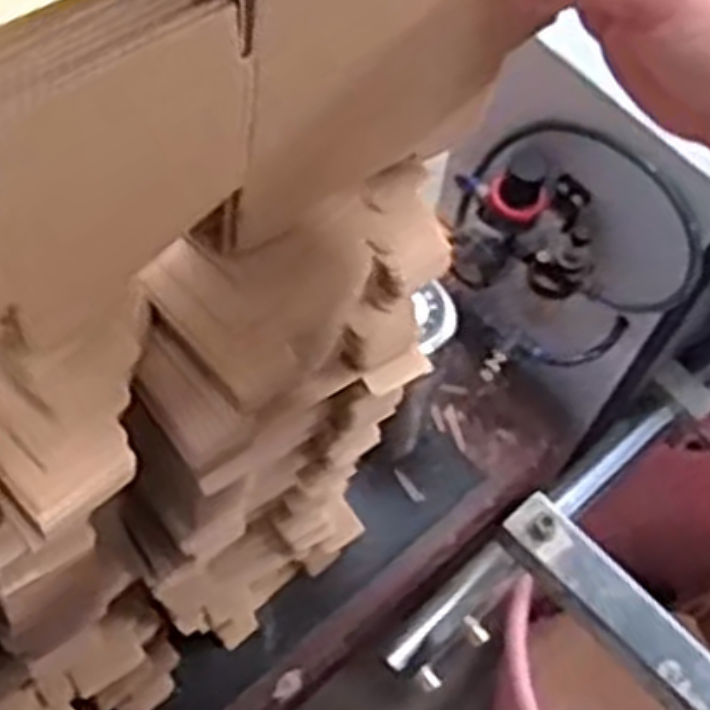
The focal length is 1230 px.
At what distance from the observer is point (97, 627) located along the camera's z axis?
0.761 meters

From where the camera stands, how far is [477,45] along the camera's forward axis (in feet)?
1.501

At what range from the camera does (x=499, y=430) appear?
1.034 metres

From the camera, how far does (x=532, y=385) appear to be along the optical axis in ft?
3.517

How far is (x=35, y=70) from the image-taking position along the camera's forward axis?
1.061 feet

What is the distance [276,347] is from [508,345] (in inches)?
17.96

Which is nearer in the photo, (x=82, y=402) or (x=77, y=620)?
(x=82, y=402)

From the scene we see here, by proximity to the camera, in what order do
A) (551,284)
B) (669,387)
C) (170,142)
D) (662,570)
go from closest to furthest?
(170,142) < (551,284) < (669,387) < (662,570)

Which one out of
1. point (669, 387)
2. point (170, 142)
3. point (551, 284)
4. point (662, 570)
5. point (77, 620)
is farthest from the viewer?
point (662, 570)

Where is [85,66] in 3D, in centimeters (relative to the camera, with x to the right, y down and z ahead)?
(-7.2, -7.7, 33.0)

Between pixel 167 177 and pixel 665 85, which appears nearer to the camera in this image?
pixel 665 85

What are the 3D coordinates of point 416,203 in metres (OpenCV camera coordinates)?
(0.026, -0.064, 0.531)

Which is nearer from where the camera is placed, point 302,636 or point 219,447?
point 219,447

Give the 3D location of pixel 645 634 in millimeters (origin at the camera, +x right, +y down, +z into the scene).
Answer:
(159, 154, 680)

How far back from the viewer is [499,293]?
984 millimetres

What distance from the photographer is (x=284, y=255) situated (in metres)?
0.511

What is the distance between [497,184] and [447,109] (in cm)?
38.7

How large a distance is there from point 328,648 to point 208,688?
100 millimetres

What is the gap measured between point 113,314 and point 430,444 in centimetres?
56.7

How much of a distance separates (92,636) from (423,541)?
1.027ft

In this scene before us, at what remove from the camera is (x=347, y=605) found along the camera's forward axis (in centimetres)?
97.2

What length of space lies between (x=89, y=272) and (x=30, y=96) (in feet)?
0.491

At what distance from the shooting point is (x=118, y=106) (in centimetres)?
45.0
